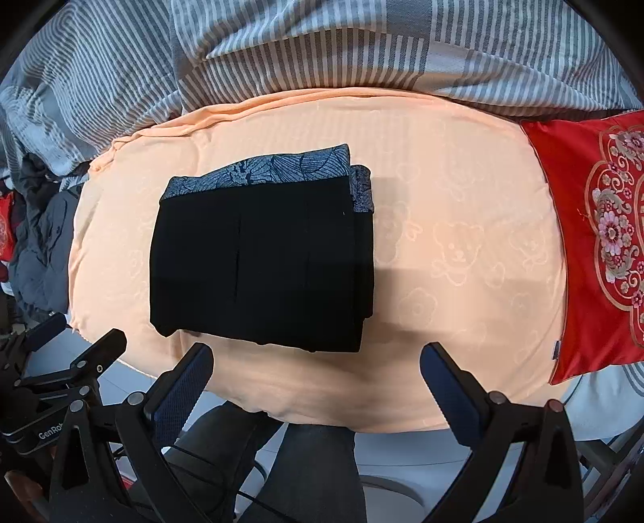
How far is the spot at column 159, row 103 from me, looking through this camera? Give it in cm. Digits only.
30.0
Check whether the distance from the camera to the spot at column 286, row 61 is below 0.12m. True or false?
False
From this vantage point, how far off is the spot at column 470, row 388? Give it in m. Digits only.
0.072
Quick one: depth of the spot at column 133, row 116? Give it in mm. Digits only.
313
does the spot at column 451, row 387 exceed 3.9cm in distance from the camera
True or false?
True
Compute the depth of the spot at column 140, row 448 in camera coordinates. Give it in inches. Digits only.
1.7
